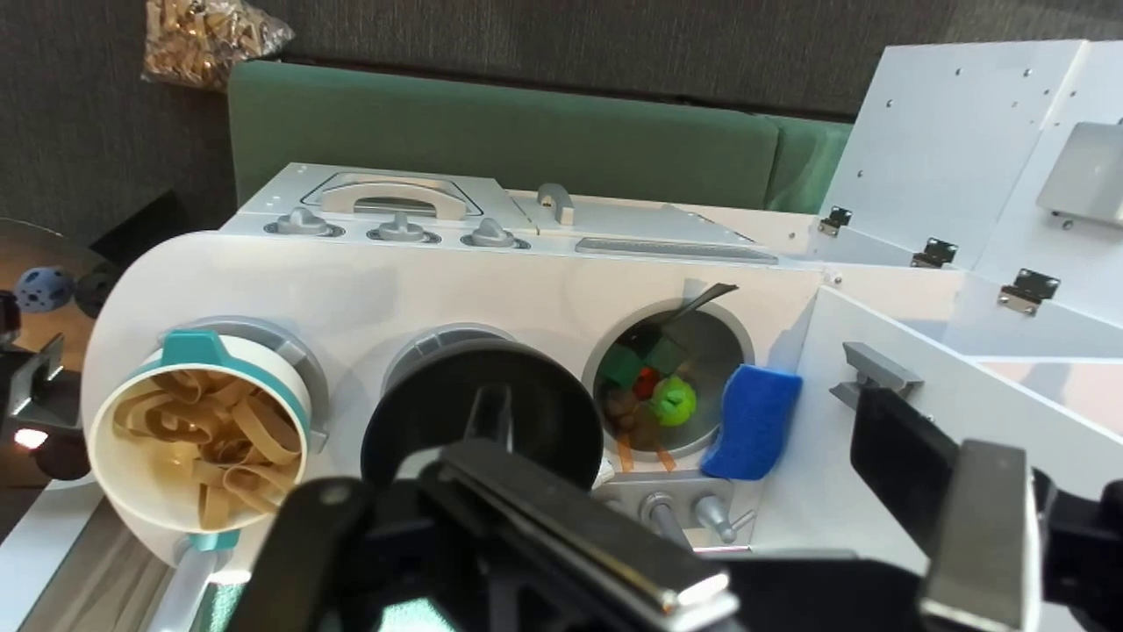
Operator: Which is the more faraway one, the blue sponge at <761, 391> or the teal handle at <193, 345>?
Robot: The blue sponge.
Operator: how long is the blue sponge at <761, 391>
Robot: Around 11.0 cm.
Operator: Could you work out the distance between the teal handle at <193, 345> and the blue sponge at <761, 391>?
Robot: Around 44.3 cm.
